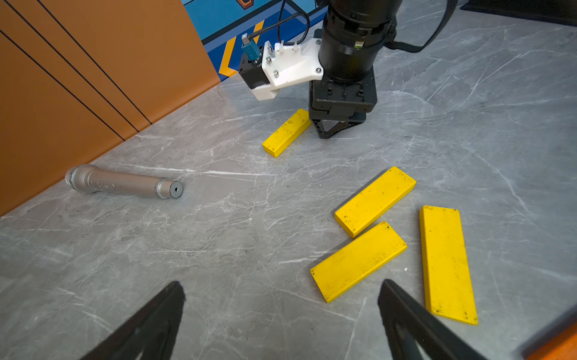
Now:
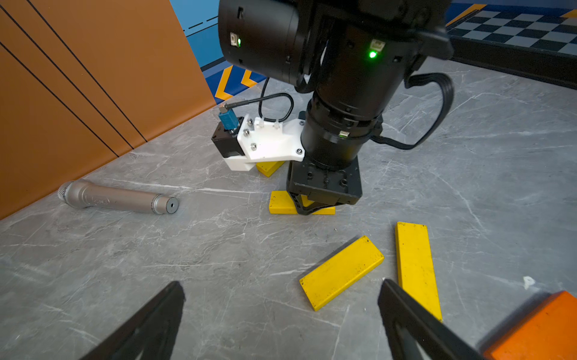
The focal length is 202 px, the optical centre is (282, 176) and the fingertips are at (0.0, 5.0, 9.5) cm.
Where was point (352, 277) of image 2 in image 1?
[369, 267]
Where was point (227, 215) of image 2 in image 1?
[232, 199]
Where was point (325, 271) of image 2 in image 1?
[338, 260]
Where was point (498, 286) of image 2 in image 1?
[547, 280]
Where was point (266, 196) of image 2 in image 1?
[274, 178]
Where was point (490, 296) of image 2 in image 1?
[537, 292]
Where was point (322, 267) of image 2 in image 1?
[335, 256]
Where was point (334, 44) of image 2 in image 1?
out of view
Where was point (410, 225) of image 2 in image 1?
[439, 209]
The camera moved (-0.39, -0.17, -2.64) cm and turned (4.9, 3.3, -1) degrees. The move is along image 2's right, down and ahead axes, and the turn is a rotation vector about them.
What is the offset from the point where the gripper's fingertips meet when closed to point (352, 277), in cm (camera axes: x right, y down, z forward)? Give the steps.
Same point in image 1: (369, 267)
Lens distortion: small, but non-square pixels can throw off triangulation
Depth by eye: about 21.1 cm
Right of the camera: about 7.3 cm
Down from the camera: about 9.9 cm
From the fingertips = (right, down, depth) - fingertips = (7.3, 9.9, 21.1) - (0.0, 5.0, 9.5) = (7.3, 4.9, 11.6) cm
If I closed now, would that point be between the fingertips? no
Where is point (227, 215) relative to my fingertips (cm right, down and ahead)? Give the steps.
Same point in image 1: (232, 199)
Lens distortion: small
Corrected for the turn = (232, 199) rotated by (-4.9, -3.3, 1) degrees = (218, 216)
Shift in x = 218 - 227 = -9 px, too small to triangulate
Depth by eye: about 30.8 cm
Right of the camera: about -8.4 cm
Down from the camera: about 5.6 cm
From the fingertips = (right, down, depth) - fingertips = (-8.4, 5.6, 30.8) - (0.0, 5.0, 9.5) = (-8.4, 0.6, 21.3) cm
If I closed now, would that point be between the fingertips? no
